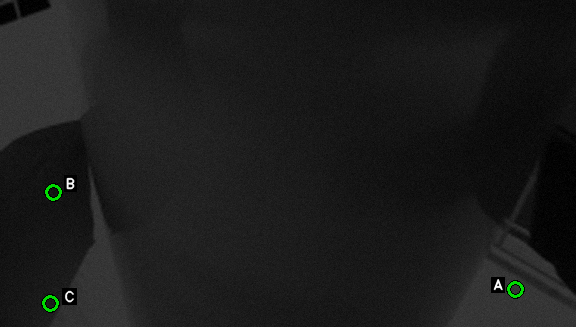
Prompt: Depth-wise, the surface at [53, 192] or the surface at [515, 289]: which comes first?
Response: the surface at [53, 192]

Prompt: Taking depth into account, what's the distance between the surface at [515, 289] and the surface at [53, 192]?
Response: 18.2 centimetres

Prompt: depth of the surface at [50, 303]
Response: 8.4 centimetres

